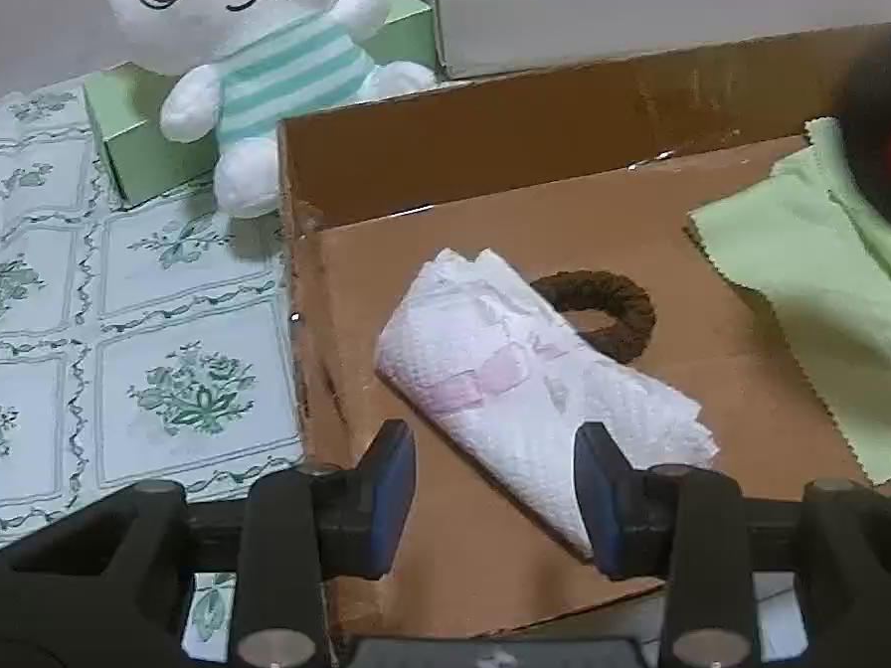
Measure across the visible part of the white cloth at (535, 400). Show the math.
True span ≈ 5.3 cm
Endpoints: (481, 463), (585, 343)
Apparent span = √((585 − 481)² + (463 − 343)²) = 159 px
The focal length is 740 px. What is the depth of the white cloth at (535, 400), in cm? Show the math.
Distance = focal length × true span / apparent span = 740 × 5.3 / 159 = 24.7 cm
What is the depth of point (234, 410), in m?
0.266
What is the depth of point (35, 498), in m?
0.233
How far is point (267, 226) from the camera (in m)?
0.336
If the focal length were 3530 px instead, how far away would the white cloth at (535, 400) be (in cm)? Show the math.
Distance = focal length × true span / apparent span = 3530 × 5.3 / 159 = 117.7 cm
